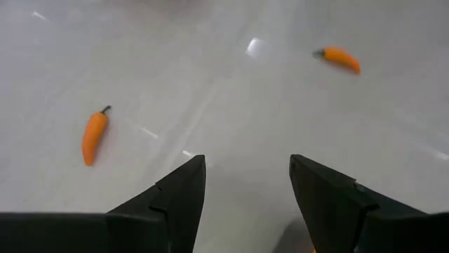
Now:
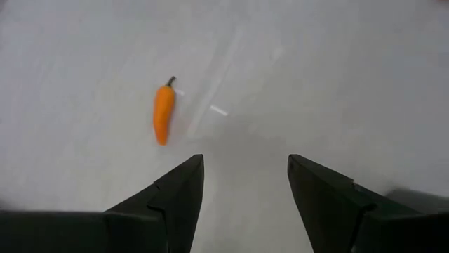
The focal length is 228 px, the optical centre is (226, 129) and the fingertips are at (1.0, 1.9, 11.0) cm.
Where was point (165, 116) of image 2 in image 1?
[95, 139]
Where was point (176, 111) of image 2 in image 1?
[107, 137]
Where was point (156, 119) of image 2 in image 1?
[86, 141]
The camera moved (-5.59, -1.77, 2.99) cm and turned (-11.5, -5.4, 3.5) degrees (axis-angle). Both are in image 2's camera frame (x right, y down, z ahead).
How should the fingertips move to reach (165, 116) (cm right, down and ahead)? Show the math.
Match in image 1: (95, 139)
Lens distortion: small
With the camera's turn undone = (95, 139) rotated by (11.5, 5.4, -3.5) degrees = (121, 101)
Shift in x = 121 - 165 = -44 px
Pixels from centre = 121 - 226 = -105 px
Depth = (focal length × move right - pixels from centre × move ahead) / shift = (228 × (-5.59) - (-105) × 2.99) / (-44) = (-1274.52 - (-313.95)) / (-44) = -960.57 / (-44) = 21.8 cm
Right of the camera = (x - centre x) × depth / focal length = (165 - 226) × 21.8 / 228 = -5.8 cm
Down from the camera = (y - centre y) × depth / focal length = (116 - 129) × 21.8 / 228 = -1.2 cm
Offset = (right, down, depth) - fingertips = (-5.8, -1.2, 21.8) - (1.0, 1.9, 11.0) = (-6.8, -3.1, 10.8) cm
Between the fingers? no
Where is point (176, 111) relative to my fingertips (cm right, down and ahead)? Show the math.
Match in image 1: (107, 137)
Lens distortion: small
With the camera's turn undone = (107, 137) rotated by (11.5, 5.4, -3.5) degrees = (131, 98)
Shift in x = 131 - 176 = -45 px
Pixels from centre = 131 - 226 = -95 px
Depth = (focal length × move right - pixels from centre × move ahead) / shift = (228 × (-5.59) - (-95) × 2.99) / (-45) = (-1274.52 - (-284.05)) / (-45) = -990.47 / (-45) = 22.0 cm
Right of the camera = (x - centre x) × depth / focal length = (176 - 226) × 22.0 / 228 = -4.8 cm
Down from the camera = (y - centre y) × depth / focal length = (111 - 129) × 22.0 / 228 = -1.7 cm
Offset = (right, down, depth) - fingertips = (-4.8, -1.7, 22.0) - (1.0, 1.9, 11.0) = (-5.8, -3.6, 11.0) cm
Between the fingers? no
